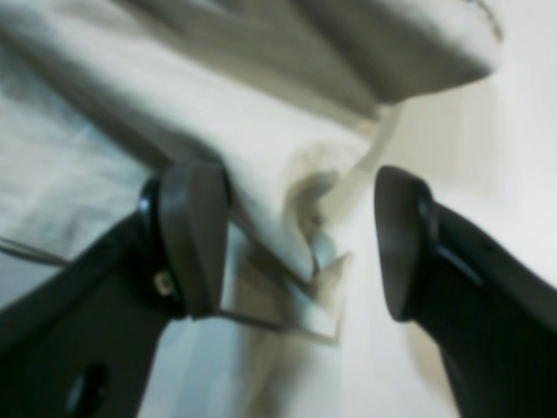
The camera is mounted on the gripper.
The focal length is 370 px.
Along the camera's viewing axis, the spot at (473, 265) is 0.069m out.
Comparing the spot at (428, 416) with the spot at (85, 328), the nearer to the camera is the spot at (85, 328).
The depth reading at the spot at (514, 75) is 0.140m.
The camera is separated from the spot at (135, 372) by 0.080m.
